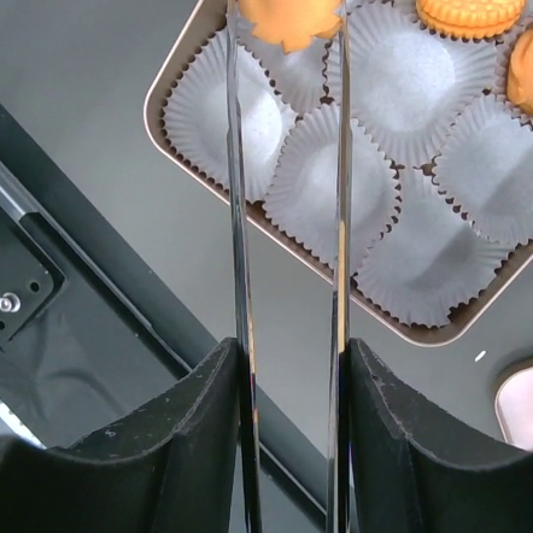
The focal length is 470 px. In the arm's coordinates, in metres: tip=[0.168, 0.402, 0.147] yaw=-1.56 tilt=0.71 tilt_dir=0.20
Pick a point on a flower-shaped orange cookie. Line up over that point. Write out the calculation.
Flower-shaped orange cookie: pixel (287, 17)
Spot straight below the gripper: (332, 282)
Gap right in the picture ≈ -0.016 m
Gap up in the picture ≈ 0.120 m
Picture right, in the arm's axes = (cos(yaw), sin(yaw)) = (cos(-1.56), sin(-1.56)) = (0.011, -1.000)
Picture up, in the arm's axes = (-sin(yaw), cos(yaw)) = (1.000, 0.011)
Move = gap right × picture right + gap up × picture up = -0.016 × (0.011, -1.000) + 0.120 × (1.000, 0.011) = (0.120, 0.017) m
Goal = tip + move = (0.168, 0.402) + (0.120, 0.017) = (0.288, 0.419) m
Length of the move = √(0.120² + 0.017²) = 0.121 m
Already lined up (within 0.02 m)? 0.121 ≥ 0.02, so no
